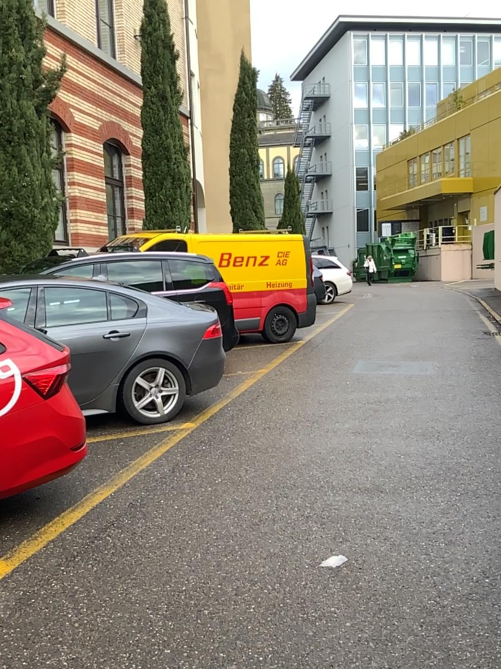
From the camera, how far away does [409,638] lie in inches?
122

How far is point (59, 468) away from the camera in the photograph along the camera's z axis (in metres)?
4.62

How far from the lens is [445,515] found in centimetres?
446

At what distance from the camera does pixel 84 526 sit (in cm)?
443

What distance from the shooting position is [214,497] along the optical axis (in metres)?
4.80

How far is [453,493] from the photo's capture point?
4783mm

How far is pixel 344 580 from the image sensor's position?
3676 millimetres

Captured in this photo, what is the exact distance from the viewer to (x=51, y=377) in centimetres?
459

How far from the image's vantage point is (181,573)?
377 centimetres
